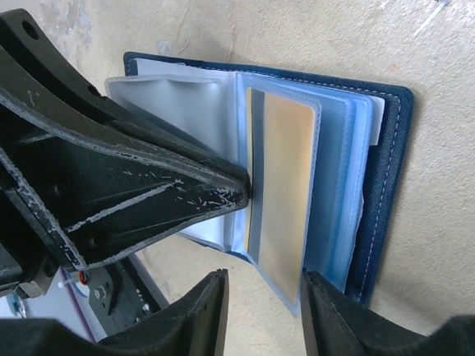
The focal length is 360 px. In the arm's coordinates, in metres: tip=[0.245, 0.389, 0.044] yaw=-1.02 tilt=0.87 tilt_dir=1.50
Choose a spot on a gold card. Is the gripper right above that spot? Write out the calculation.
Gold card: at (281, 118)
Where the gripper would land: (289, 270)
Error right in the picture ≈ -0.003 m
Error up in the picture ≈ 0.065 m
Picture right, in the arm's axes = (cos(yaw), sin(yaw)) = (cos(-1.02), sin(-1.02)) = (0.523, -0.852)
Picture up, in the arm's axes = (-sin(yaw), cos(yaw)) = (0.852, 0.523)
Move = error right × picture right + error up × picture up = -0.003 × (0.523, -0.852) + 0.065 × (0.852, 0.523) = (0.054, 0.037) m
Goal = tip + move = (0.245, 0.389) + (0.054, 0.037) = (0.299, 0.426) m
Length of the move = √(0.054² + 0.037²) = 0.065 m
Lined up (within 0.02 m)? 0.065 ≥ 0.02, so no
